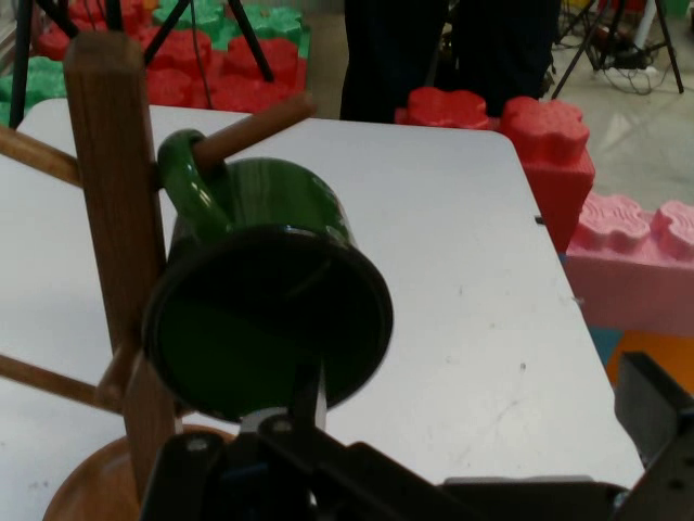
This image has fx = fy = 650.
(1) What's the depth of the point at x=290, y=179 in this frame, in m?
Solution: Around 0.257 m
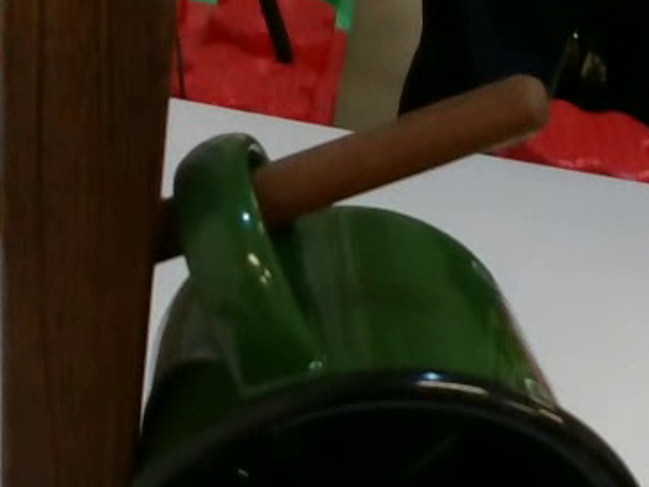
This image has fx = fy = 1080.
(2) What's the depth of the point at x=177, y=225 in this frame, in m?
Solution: Around 0.171 m
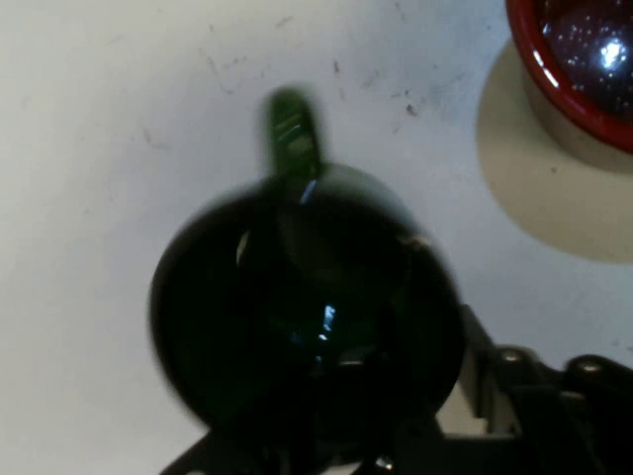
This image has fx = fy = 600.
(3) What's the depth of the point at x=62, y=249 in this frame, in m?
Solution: Around 0.309 m
